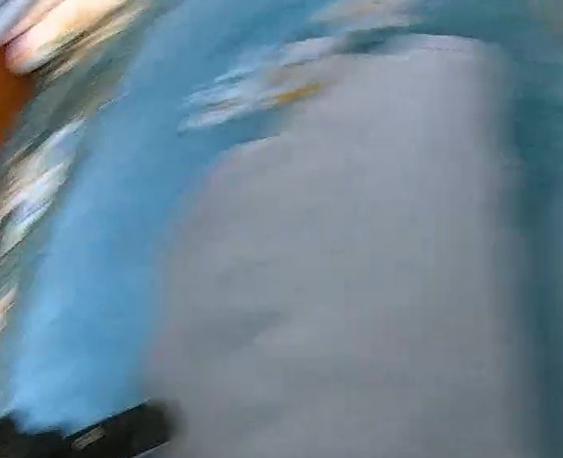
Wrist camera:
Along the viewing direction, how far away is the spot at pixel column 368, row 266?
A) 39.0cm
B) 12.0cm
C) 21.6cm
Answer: C
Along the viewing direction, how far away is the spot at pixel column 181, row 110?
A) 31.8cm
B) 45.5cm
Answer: B
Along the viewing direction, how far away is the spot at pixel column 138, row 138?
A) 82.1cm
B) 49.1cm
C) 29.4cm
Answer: B
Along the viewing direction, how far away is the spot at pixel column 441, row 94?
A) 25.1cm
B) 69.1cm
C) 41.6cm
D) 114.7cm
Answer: A
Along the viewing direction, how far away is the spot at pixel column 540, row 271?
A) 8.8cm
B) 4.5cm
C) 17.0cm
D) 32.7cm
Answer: C
